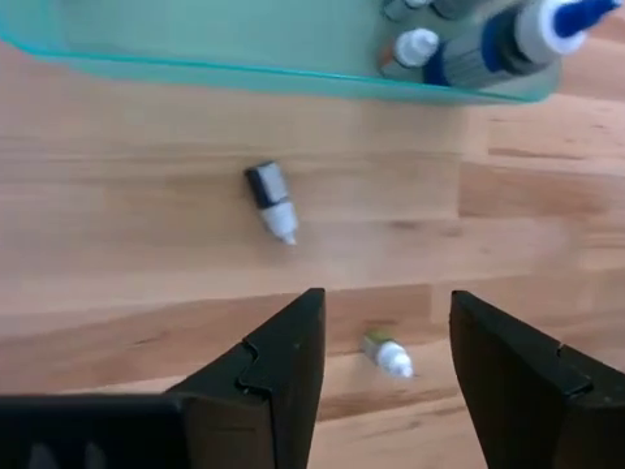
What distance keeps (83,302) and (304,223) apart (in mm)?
124

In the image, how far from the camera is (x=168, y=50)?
226 millimetres

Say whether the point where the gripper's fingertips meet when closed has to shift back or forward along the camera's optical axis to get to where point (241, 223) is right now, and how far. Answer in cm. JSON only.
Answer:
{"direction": "forward", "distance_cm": 13.9}

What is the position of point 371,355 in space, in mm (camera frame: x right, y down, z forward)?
(38, 76, 262)

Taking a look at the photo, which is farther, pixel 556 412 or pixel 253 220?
pixel 253 220

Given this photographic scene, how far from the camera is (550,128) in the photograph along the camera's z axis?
295 millimetres

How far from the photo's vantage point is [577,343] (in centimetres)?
32.5

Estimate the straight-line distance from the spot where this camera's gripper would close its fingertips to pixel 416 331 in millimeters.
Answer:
190

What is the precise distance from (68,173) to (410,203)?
0.193 meters

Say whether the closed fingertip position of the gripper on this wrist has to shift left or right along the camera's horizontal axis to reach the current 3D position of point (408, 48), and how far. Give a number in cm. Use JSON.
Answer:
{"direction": "right", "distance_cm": 3.0}

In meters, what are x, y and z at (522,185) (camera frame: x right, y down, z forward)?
(0.154, -0.036, 0.294)

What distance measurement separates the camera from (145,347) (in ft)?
0.792

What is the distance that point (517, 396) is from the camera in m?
0.065

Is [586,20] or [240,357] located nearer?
[240,357]

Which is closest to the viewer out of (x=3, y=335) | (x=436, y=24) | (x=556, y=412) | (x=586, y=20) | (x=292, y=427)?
(x=556, y=412)

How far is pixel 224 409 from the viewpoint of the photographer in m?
0.049

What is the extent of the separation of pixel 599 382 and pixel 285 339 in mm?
51

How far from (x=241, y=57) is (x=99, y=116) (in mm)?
78

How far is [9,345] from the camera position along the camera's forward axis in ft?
0.739

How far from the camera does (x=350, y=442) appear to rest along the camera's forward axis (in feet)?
0.925

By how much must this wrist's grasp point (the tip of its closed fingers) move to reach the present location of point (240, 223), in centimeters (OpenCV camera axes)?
(-6.2, -2.6, 13.9)

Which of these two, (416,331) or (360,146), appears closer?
(360,146)

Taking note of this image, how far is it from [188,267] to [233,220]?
36 mm

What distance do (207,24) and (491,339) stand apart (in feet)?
0.725

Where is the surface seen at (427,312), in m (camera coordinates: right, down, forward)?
(0.080, 0.054, 0.285)

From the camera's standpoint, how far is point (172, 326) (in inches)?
9.60

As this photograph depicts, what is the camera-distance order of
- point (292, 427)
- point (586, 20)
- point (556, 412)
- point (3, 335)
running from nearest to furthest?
point (556, 412)
point (292, 427)
point (586, 20)
point (3, 335)
